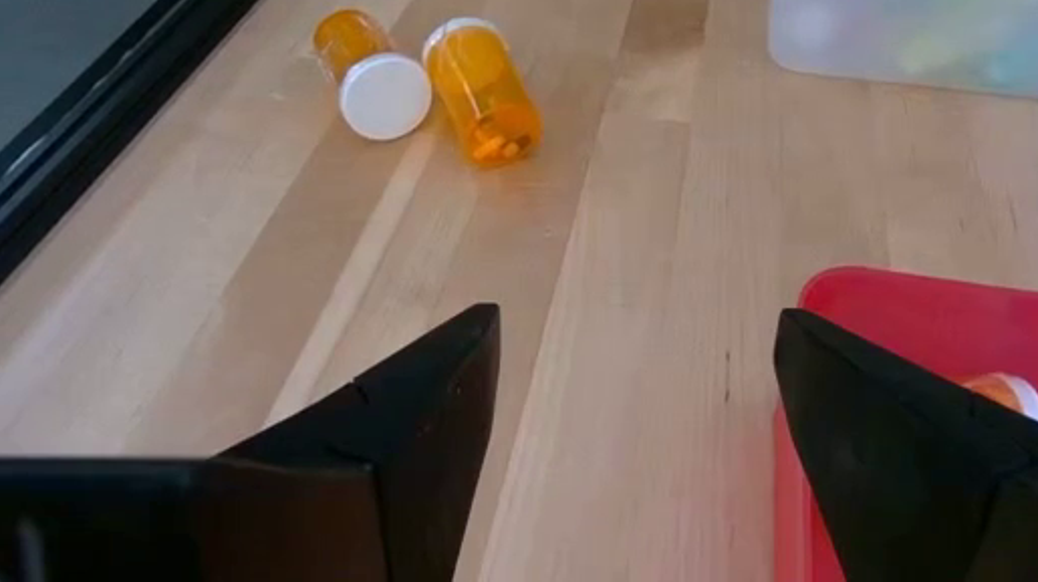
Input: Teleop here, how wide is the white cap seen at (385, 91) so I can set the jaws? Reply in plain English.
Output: The real width of the white cap seen at (385, 91) is roughly 4.4 cm.
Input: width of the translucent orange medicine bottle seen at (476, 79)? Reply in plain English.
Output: Measured across, the translucent orange medicine bottle seen at (476, 79) comes to 3.8 cm.
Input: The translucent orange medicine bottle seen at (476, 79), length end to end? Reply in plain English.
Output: The length of the translucent orange medicine bottle seen at (476, 79) is about 7.7 cm.
